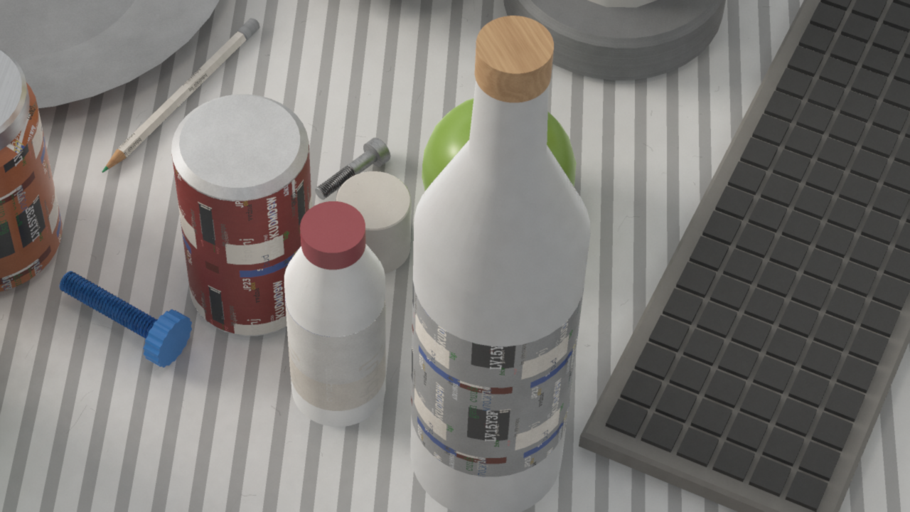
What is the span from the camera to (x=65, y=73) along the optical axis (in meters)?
1.17

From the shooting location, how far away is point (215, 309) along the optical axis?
3.494 ft

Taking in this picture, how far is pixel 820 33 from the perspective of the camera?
1.20 metres

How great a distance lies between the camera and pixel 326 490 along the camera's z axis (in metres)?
1.03

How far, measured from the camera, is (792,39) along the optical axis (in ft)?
3.92

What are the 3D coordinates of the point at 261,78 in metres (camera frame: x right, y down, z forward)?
(-0.110, -0.101, 1.187)

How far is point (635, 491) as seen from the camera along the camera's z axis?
103.2cm

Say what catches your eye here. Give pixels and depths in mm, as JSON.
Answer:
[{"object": "bottle", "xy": [335, 318], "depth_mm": 974}]

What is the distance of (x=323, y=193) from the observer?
3.693ft

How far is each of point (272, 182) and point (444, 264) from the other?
0.479ft

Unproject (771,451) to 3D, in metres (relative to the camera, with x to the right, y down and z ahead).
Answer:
(0.156, 0.096, 1.028)

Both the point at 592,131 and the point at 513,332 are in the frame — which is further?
the point at 592,131

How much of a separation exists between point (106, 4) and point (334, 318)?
0.33 meters

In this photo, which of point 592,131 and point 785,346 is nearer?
point 785,346

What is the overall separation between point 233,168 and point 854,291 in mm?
334

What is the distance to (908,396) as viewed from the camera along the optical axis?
1069 mm

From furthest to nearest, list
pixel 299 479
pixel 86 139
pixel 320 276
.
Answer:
pixel 86 139
pixel 299 479
pixel 320 276

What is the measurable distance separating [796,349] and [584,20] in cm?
23.3
